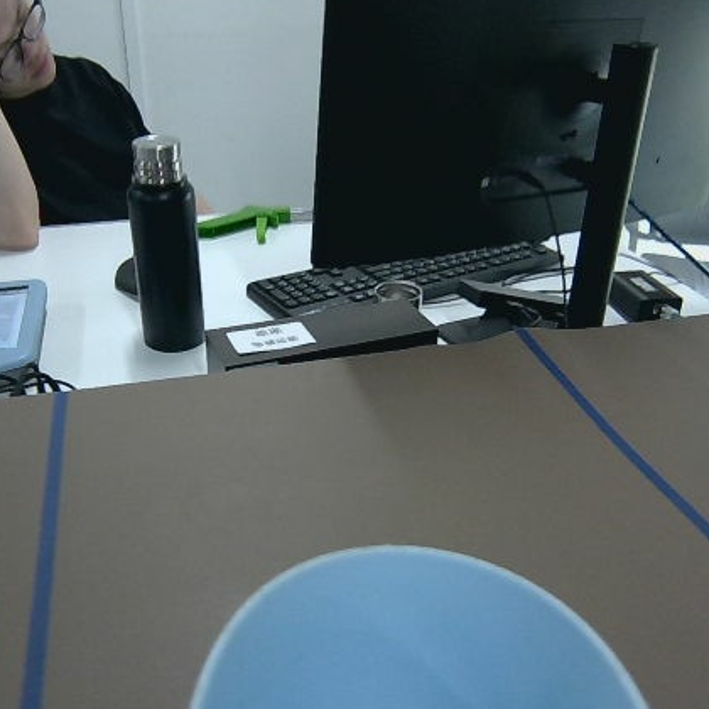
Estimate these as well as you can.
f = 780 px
1. Let's figure out how wide the black bottle located at (162, 193) is. (in cm) Return JSON.
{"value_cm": 6.5}
2. So how long's the black bottle located at (162, 193) (cm)? Return JSON.
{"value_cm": 23.0}
3. Distance of the black bottle located at (162, 193) from the lens (cm)? Return JSON.
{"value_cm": 79.3}
